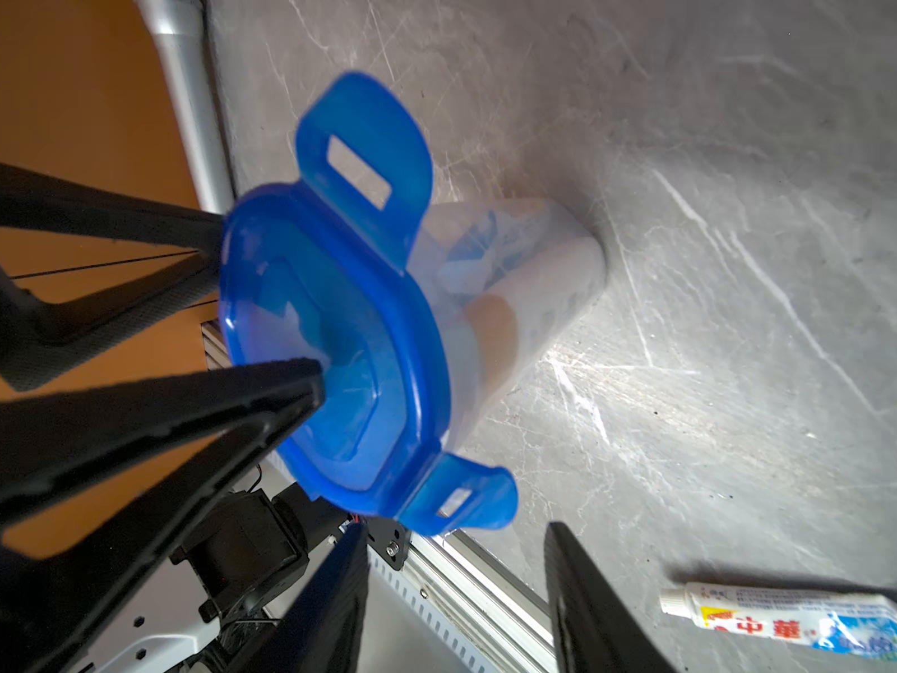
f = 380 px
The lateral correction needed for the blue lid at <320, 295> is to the left.
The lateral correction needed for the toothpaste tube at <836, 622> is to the right.
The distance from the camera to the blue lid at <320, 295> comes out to 9.1 centimetres.
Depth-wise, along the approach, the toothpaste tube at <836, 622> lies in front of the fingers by 3.3 centimetres.
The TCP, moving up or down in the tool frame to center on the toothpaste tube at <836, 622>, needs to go 9.4 centimetres down.
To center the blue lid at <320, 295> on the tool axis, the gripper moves 3.3 centimetres left and 5.4 centimetres up.
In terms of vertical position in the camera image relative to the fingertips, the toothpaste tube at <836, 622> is further down.
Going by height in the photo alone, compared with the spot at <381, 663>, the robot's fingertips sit higher.
